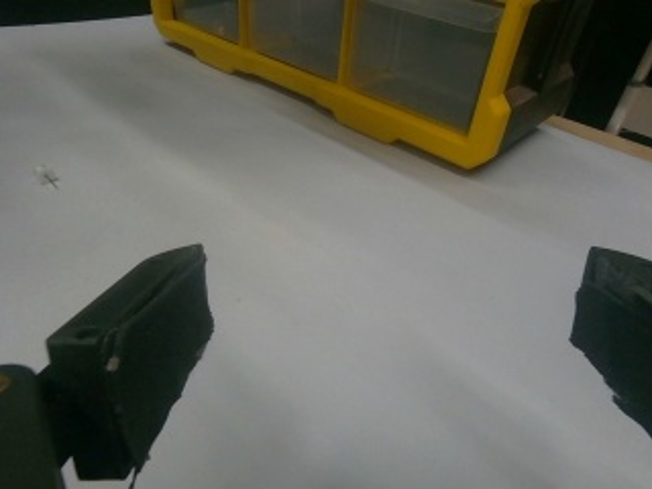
- the spot at (86, 208) camera range: 24.5 cm
- the spot at (646, 371) distance from viewpoint: 6.6 cm
- depth of the spot at (312, 245): 23.4 cm
- est. distance the spot at (581, 459) to the spot at (646, 371): 10.6 cm
- depth of the spot at (206, 227): 23.9 cm
- farther target (the spot at (404, 74), the spot at (581, 459)): the spot at (404, 74)
- the spot at (265, 225) depth estimate: 24.5 cm
